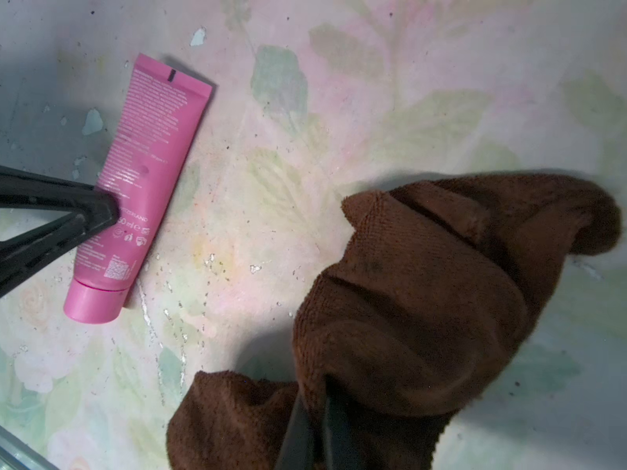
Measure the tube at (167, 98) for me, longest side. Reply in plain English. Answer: Somewhere around 15.3 cm.
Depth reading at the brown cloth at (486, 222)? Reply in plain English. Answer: Roughly 10.1 cm.
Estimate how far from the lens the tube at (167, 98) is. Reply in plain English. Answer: It's about 15.5 cm away.
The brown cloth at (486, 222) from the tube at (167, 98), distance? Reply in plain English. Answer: 17.5 cm
